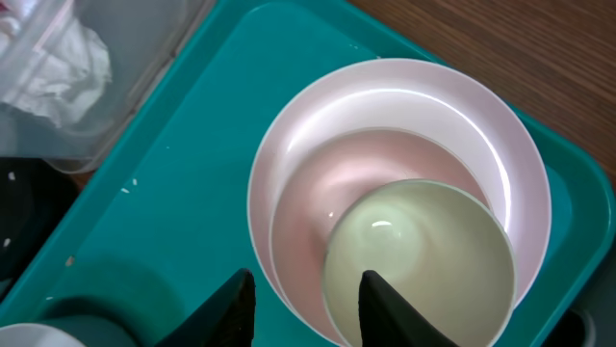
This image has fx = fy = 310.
I'm aiming for the white napkin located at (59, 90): left or right from here?
Left
In the wrist-mounted camera's picture, how far above or below the tool's aim does the white napkin appear, in metres?
0.033 meters up
Project the fingertip-to-white napkin vector onto the approach axis: how long is it, in metres?
0.150 meters
